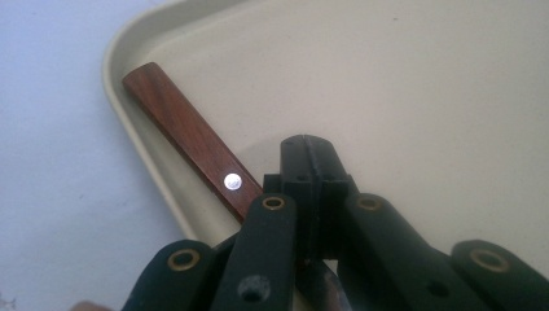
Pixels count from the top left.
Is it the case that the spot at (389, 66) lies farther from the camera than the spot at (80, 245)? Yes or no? yes
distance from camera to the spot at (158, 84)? 110 millimeters
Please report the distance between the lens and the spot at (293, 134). 121 millimeters
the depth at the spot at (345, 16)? 150 millimeters
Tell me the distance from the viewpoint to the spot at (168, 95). 110 millimeters
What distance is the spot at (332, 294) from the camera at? 81 millimeters
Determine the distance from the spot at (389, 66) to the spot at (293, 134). 64 millimeters
